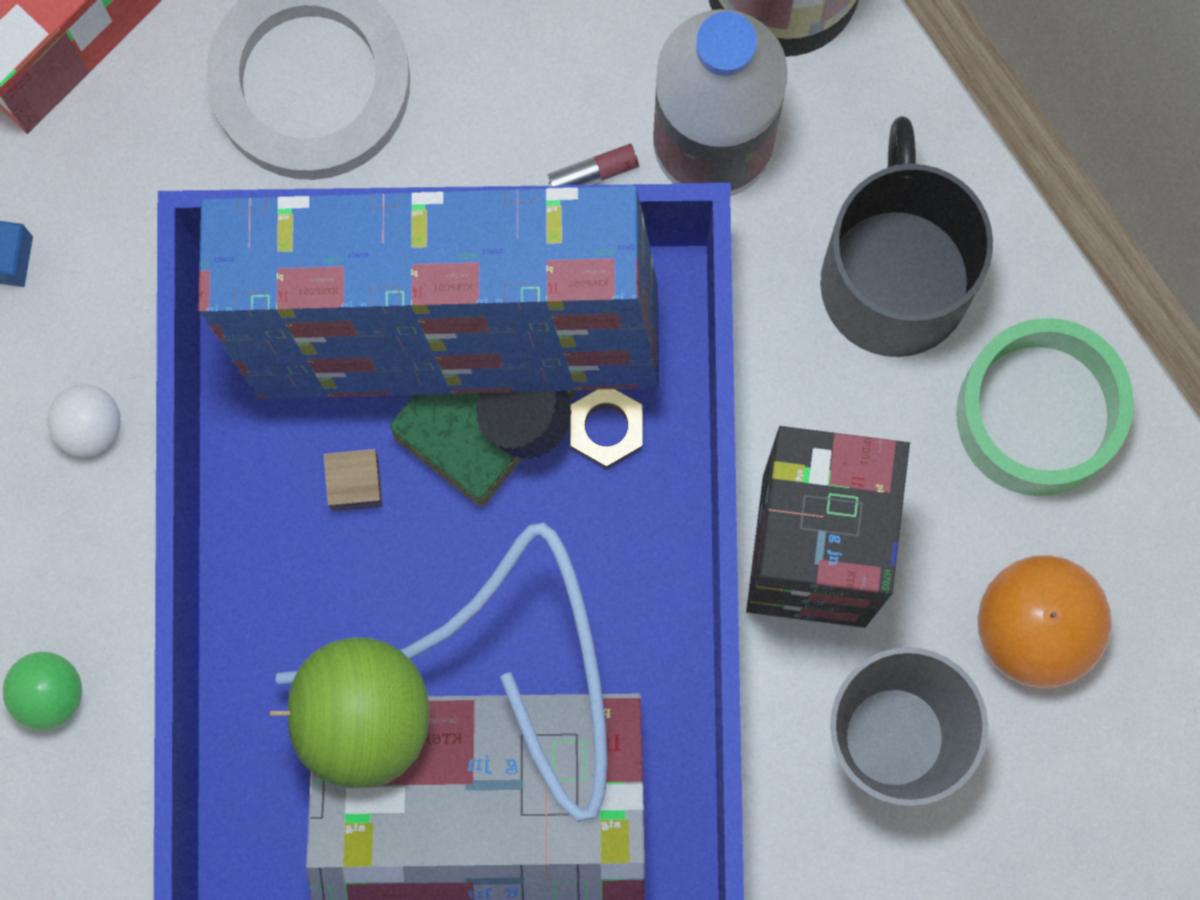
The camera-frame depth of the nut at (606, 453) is 188 centimetres.
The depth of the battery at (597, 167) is 191 centimetres.
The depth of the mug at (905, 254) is 192 centimetres.
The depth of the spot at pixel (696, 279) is 191 centimetres.
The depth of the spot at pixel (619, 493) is 190 centimetres.
